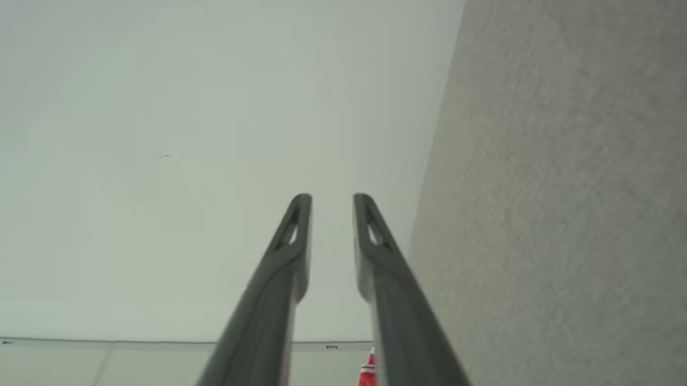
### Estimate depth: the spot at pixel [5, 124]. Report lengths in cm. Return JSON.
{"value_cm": 58.9}

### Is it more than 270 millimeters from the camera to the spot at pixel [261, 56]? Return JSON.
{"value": true}

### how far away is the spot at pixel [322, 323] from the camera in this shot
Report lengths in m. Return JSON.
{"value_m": 1.092}

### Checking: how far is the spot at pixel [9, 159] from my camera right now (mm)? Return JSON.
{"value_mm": 633}

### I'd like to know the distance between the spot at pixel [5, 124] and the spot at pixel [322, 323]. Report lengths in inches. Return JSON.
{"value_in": 37.8}

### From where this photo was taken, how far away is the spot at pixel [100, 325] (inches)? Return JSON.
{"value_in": 37.8}

